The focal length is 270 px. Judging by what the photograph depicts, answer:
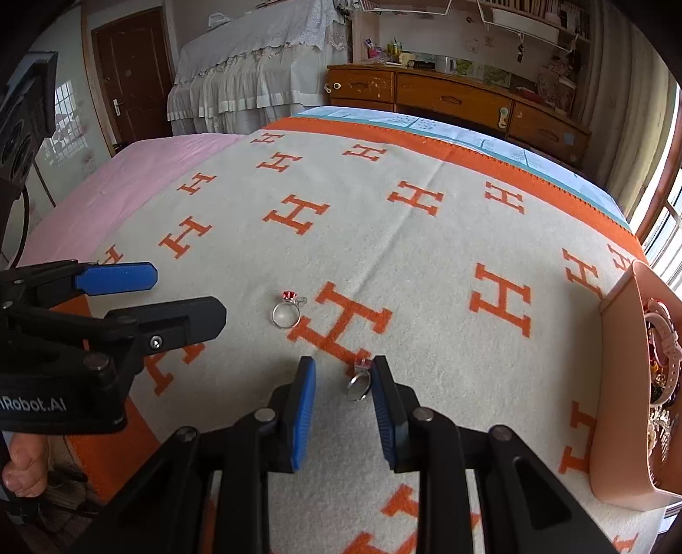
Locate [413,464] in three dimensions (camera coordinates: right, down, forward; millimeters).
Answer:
(22, 56, 63)

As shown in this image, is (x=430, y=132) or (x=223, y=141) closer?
(x=430, y=132)

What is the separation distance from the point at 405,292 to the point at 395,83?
1141 mm

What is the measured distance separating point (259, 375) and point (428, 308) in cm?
10.2

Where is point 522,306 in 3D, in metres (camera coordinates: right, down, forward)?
(0.120, 0.018, 0.145)

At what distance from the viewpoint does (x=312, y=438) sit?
0.342 feet

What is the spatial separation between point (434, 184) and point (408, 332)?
0.174 meters

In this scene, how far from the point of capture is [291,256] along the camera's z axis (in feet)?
0.600

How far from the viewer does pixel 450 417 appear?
0.350 feet

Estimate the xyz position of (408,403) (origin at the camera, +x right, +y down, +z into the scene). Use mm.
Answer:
(25, 46, 87)

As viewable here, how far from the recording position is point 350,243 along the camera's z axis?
0.617ft

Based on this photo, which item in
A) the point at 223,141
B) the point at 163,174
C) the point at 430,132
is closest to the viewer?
the point at 430,132

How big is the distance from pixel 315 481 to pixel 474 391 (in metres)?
0.088

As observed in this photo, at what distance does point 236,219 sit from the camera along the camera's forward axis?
0.720ft

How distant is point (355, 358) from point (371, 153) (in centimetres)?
25.9

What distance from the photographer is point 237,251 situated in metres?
0.191

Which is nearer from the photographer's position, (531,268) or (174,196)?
(531,268)

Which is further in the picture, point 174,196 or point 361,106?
point 361,106

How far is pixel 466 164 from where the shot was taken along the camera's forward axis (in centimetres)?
28.5

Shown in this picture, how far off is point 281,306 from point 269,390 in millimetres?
52

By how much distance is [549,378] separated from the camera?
0.363 ft

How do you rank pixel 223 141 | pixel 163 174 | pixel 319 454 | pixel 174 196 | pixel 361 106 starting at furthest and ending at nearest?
pixel 361 106
pixel 223 141
pixel 163 174
pixel 174 196
pixel 319 454

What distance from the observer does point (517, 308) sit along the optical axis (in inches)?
5.68
